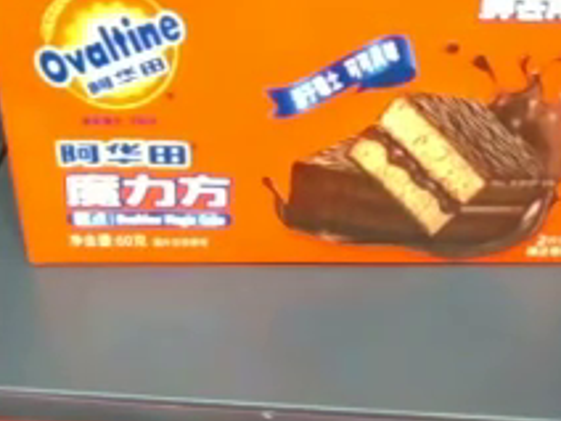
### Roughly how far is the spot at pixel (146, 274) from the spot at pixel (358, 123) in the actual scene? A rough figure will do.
0.08 metres

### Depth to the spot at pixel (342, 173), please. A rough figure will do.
0.27 metres

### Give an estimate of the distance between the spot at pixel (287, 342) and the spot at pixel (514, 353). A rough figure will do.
0.07 metres

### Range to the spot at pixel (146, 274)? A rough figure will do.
0.28 metres

